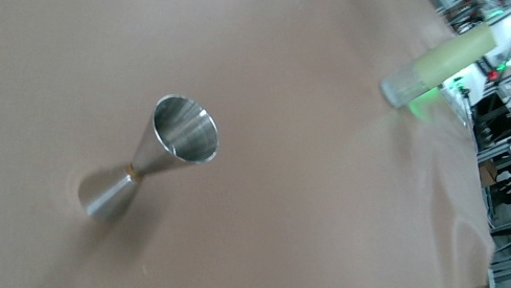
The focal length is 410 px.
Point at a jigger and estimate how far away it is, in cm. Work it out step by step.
Location: (179, 137)
Edges: (79, 196), (208, 115)
Span in pixels = √((208 − 79)² + (196 − 115)²) = 152 px
Actual span ≈ 11.7 cm
Depth = focal length × actual span / span in pixels = 410 × 11.7 / 152 = 31.6 cm
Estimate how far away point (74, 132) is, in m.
0.320
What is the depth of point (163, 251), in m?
0.332
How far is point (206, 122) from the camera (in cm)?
29.2
